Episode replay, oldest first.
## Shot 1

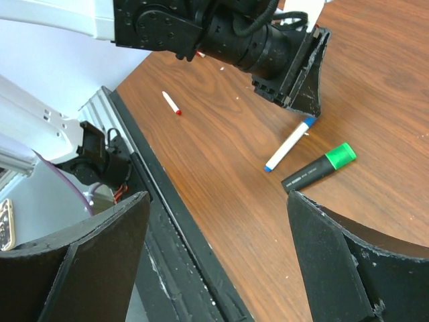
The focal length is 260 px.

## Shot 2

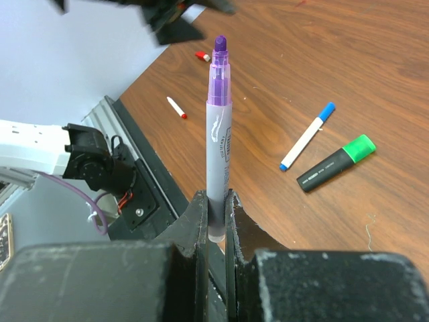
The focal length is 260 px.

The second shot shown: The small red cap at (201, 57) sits 57 cm from the camera.
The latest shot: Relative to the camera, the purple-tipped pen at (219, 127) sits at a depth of 11 cm.
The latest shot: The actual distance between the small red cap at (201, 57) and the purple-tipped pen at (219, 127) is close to 51 cm.
